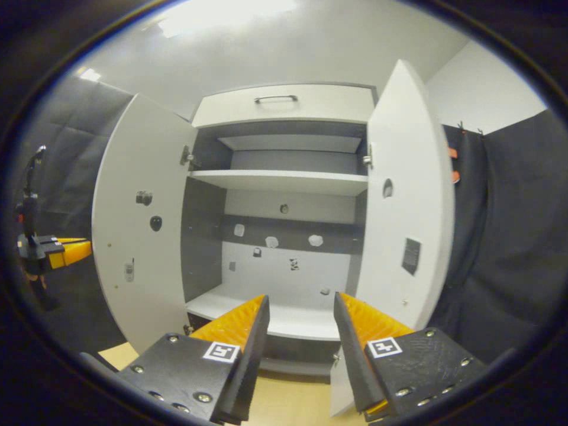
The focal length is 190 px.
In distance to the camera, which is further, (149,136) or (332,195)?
(332,195)

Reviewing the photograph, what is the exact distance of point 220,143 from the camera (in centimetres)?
65.6

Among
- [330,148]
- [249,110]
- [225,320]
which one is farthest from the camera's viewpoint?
[330,148]

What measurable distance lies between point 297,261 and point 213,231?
35.5cm

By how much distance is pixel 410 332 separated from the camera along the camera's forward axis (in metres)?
0.066

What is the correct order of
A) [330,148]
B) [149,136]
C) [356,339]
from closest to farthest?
[356,339] < [149,136] < [330,148]

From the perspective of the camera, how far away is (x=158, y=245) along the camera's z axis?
0.391m

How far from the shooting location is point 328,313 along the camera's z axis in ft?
1.912

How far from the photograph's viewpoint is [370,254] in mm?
332

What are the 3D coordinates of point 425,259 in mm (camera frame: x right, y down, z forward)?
(143, 53, 148)

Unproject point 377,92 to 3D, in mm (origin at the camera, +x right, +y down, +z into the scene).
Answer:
(248, -381, 374)

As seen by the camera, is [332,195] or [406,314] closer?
[406,314]

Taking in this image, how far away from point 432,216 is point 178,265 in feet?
1.908

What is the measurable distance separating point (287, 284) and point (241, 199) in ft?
1.438

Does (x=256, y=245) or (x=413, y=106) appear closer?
(x=413, y=106)

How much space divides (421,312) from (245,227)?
708 millimetres

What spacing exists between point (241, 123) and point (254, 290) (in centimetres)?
70.9

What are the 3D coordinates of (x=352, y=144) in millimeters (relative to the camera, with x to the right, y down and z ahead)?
(222, -261, 562)

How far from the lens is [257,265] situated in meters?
0.749

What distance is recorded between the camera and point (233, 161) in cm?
77.6

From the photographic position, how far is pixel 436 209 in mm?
140

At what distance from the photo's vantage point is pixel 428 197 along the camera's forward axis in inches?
6.09

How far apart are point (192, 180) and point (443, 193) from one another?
0.595 m
